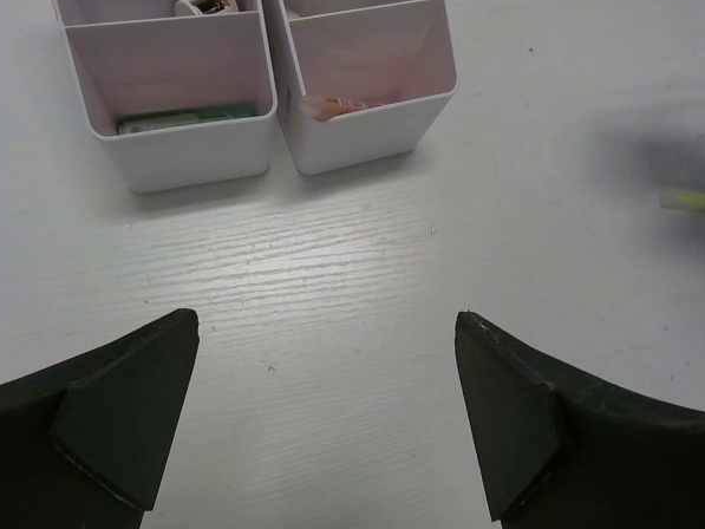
**the depth at the spot at (343, 283)? [centimeters] Answer in a sentence.**
By my estimate, the spot at (343, 283) is 30.1 centimeters from the camera.

**the depth at the spot at (0, 241)? [centimeters] Answer in a sentence.**
By my estimate, the spot at (0, 241) is 26.6 centimeters from the camera.

**the depth at the spot at (254, 470)? [centimeters] Answer in a sentence.**
By my estimate, the spot at (254, 470) is 26.2 centimeters from the camera.

